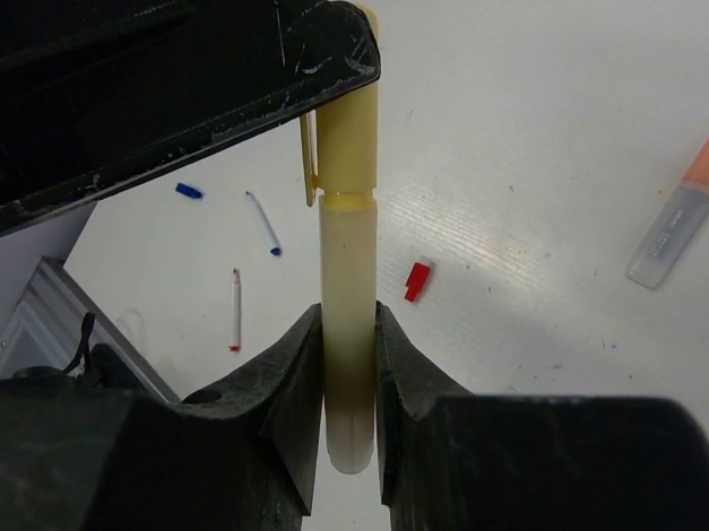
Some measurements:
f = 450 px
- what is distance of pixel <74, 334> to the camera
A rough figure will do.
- 59 cm.
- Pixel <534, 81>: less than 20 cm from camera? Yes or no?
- No.
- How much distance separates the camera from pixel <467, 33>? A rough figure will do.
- 42 cm.
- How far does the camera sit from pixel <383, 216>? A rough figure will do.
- 42 cm.
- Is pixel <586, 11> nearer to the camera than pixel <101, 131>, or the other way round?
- Pixel <101, 131>.
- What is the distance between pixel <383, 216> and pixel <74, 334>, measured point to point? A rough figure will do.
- 46 cm.
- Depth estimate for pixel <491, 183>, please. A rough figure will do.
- 38 cm.
